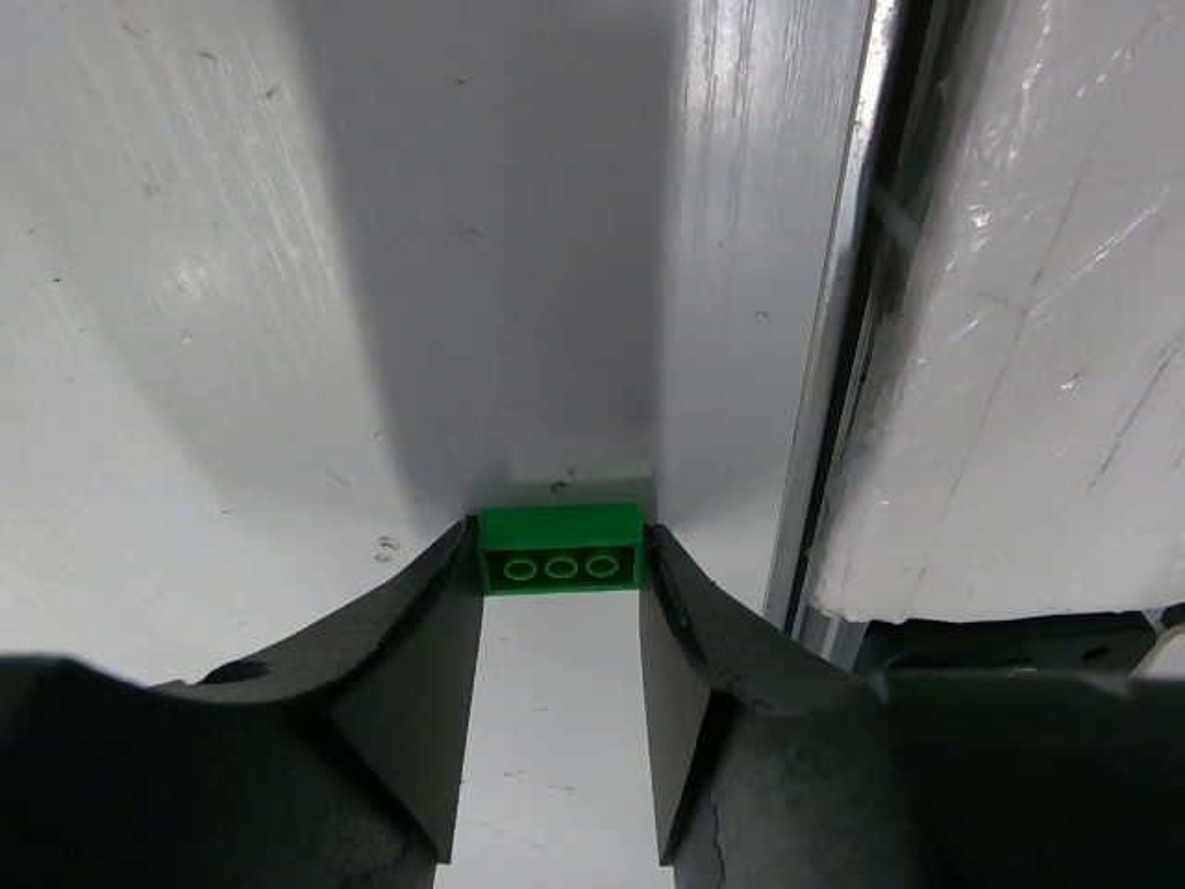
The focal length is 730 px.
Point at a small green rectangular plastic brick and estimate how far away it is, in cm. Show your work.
Position in the image: (532, 547)
Edges: (559, 505), (562, 591)
Span in the image = √((562 - 559)² + (591 - 505)²) = 86 px
Real span ≈ 1.7 cm
Distance from the camera = focal length × real span / span in the image = 730 × 1.7 / 86 = 14.4 cm
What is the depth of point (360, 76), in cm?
9.0
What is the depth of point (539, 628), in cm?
17.6
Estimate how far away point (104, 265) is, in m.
0.105
